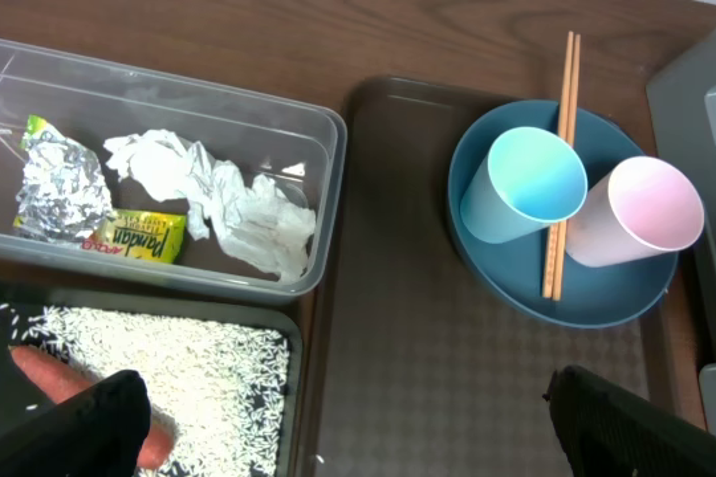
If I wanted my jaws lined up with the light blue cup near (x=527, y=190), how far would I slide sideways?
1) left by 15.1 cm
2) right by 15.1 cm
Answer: 2
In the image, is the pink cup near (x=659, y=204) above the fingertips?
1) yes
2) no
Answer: 1
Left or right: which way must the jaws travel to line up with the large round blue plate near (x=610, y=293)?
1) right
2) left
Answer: 1
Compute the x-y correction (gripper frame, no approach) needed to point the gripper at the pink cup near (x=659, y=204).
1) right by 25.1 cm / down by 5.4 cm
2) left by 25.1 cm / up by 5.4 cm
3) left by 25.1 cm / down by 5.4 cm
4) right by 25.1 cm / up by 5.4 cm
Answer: 1
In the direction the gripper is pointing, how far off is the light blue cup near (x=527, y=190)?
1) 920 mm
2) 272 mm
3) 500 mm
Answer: 2
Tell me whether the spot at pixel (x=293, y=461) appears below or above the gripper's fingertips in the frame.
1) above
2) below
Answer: 2
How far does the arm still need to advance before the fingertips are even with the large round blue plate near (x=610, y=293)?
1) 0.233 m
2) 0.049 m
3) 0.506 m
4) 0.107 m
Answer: 1
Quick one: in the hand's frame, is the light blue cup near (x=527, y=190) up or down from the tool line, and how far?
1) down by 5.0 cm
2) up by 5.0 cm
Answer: 1
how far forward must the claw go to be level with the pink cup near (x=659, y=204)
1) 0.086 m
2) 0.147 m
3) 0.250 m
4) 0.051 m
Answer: 3
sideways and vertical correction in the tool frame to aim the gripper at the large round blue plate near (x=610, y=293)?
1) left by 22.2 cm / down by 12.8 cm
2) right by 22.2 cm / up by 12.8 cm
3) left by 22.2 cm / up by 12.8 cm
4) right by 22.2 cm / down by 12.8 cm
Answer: 4
